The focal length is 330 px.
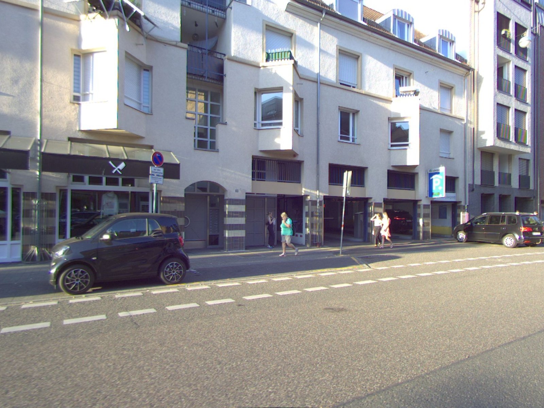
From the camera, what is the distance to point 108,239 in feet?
22.8

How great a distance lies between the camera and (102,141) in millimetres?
11385

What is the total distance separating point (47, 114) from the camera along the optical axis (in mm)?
10445

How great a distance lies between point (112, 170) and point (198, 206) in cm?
461

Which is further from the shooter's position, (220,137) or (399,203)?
(399,203)

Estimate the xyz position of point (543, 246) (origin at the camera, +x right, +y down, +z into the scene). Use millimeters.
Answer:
(12254, 1861, 14838)

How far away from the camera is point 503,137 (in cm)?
2248

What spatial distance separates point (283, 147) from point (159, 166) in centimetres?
557

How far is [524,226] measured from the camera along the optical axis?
50.5ft

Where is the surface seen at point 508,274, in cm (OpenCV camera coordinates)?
(587, 168, 816)

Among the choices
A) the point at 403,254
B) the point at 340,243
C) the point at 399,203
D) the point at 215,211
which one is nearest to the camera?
the point at 403,254

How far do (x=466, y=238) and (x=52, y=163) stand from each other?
2017 centimetres

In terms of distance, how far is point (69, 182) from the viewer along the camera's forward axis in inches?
430

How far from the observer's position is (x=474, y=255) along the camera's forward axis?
12.0m

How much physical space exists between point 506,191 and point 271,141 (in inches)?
797

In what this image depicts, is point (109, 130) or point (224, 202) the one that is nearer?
point (109, 130)

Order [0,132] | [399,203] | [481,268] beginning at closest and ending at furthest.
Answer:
[481,268]
[0,132]
[399,203]

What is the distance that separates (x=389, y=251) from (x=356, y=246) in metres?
1.59

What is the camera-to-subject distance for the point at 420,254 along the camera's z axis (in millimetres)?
12399

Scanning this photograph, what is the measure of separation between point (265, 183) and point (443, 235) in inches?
499

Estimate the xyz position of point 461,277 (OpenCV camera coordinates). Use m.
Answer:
(4.49, 1.68, 7.84)

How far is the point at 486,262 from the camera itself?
10.4 m

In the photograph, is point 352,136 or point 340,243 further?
point 352,136
